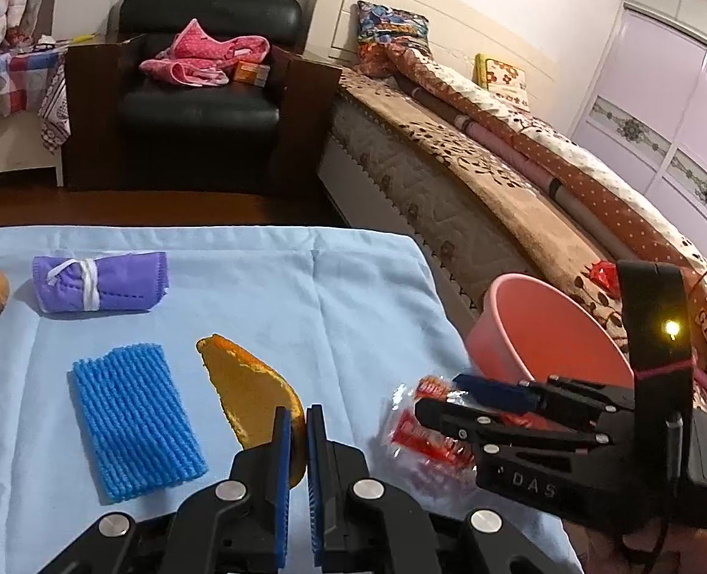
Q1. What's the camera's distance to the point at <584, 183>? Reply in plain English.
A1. Measured from the camera, the point at <584, 183> is 721mm away.

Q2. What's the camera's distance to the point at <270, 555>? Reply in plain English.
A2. Measured from the camera, the point at <270, 555> is 58mm away.

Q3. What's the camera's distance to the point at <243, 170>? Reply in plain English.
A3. Measured from the camera, the point at <243, 170> is 1260mm away.

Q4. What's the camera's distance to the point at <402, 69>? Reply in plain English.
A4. Measured from the camera, the point at <402, 69> is 1344mm away.

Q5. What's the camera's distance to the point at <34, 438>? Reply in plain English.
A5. Measured from the camera, the point at <34, 438> is 135mm away.

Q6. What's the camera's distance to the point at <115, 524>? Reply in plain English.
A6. Measured from the camera, the point at <115, 524> is 52mm away.

